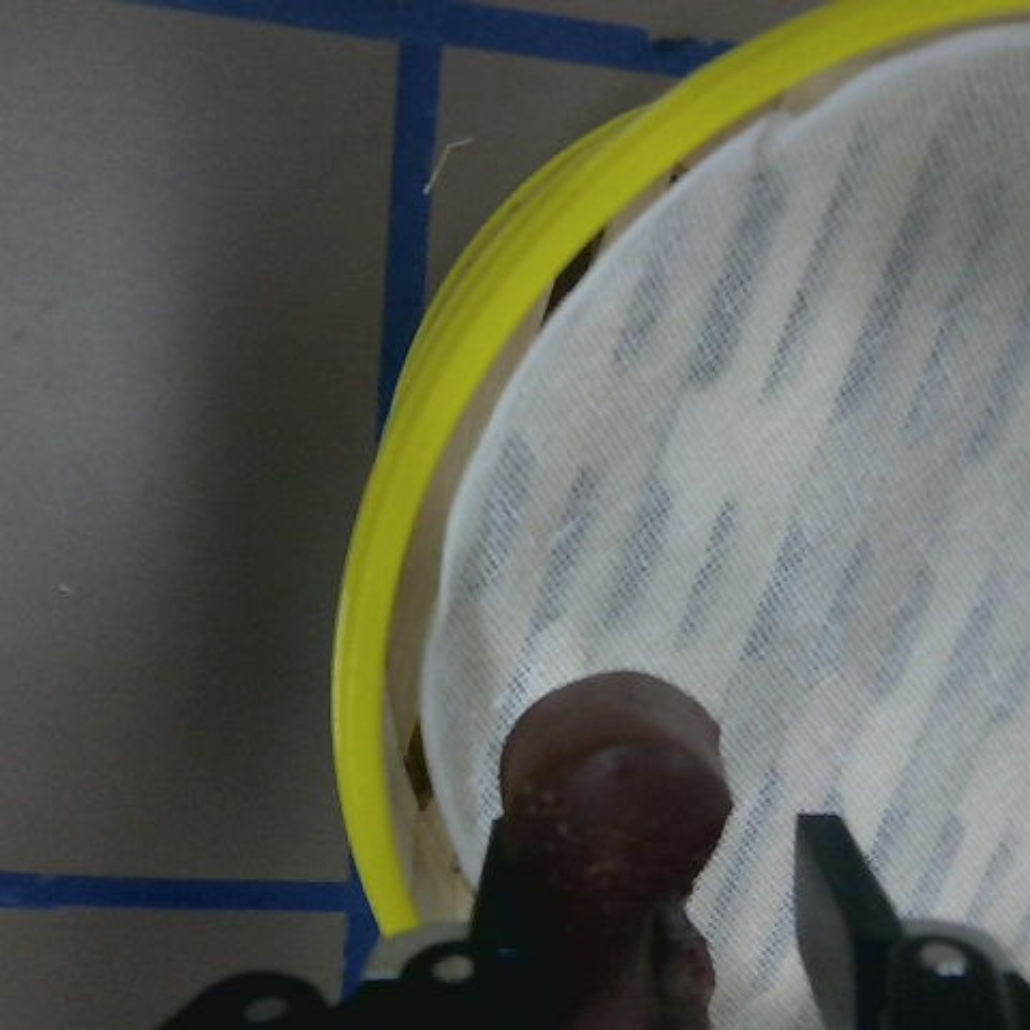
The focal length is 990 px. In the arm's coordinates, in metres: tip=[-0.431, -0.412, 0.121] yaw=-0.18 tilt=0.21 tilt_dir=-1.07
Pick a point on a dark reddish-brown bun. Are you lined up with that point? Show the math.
Dark reddish-brown bun: at (616, 801)
Spot straight below the gripper: (666, 874)
Offset right in the image: about -0.010 m
Offset up in the image: about 0.020 m
Image right, in the arm's axes = (cos(yaw), sin(yaw)) = (cos(-0.18), sin(-0.18)) = (0.984, -0.179)
Image up, in the arm's axes = (-sin(yaw), cos(yaw)) = (0.179, 0.984)
Move = offset right * image right + offset up * image up = -0.010 * (0.984, -0.179) + 0.020 * (0.179, 0.984) = (-0.006, 0.021) m
New position = tip + move = (-0.431, -0.412) + (-0.006, 0.021) = (-0.437, -0.391) m
Length of the move = sqrt((-0.006)^2 + 0.021^2) = 0.022 m
Lined up (within 0.02 m)? 0.022 >= 0.02, so no
